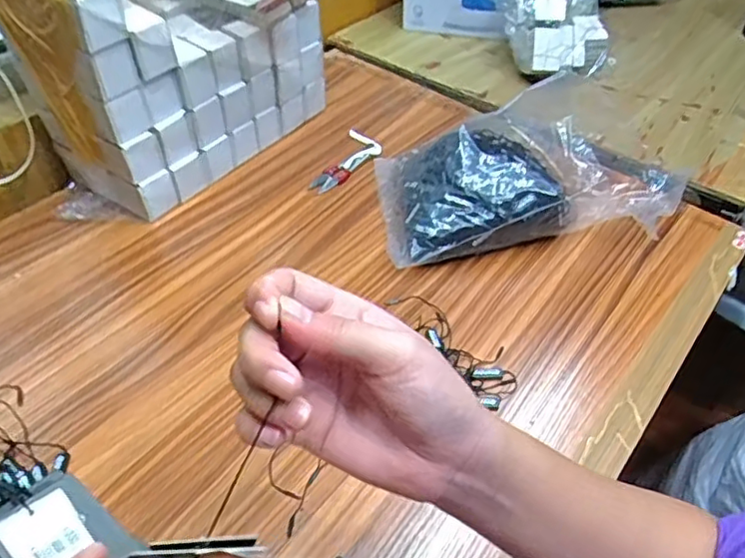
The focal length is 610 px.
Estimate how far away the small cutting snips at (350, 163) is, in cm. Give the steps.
Edges: (363, 133), (321, 193)
Real size ≈ 8.3 cm
Size in pixels = √((363 − 321)² + (193 − 133)²) = 73 px
Distance = focal length × real size / size in pixels = 610 × 8.3 / 73 = 69.4 cm
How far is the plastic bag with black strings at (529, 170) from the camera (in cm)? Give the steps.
Edges: (383, 221), (685, 180)
Real size ≈ 31.9 cm
Size in pixels = √((685 − 383)² + (221 − 180)²) = 305 px
Distance = focal length × real size / size in pixels = 610 × 31.9 / 305 = 63.8 cm
